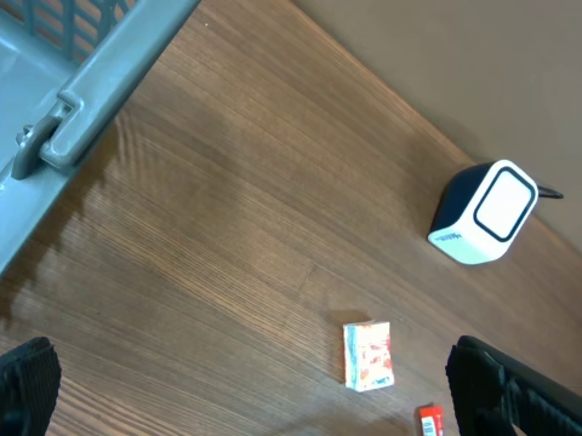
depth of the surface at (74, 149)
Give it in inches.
~7.2 inches
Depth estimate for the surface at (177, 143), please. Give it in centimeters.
~41.4 centimeters
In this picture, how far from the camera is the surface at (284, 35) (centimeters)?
~49.8 centimeters
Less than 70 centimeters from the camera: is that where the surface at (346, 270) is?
yes
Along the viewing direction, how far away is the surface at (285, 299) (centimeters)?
~44.6 centimeters
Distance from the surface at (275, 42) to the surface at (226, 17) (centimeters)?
~6.8 centimeters
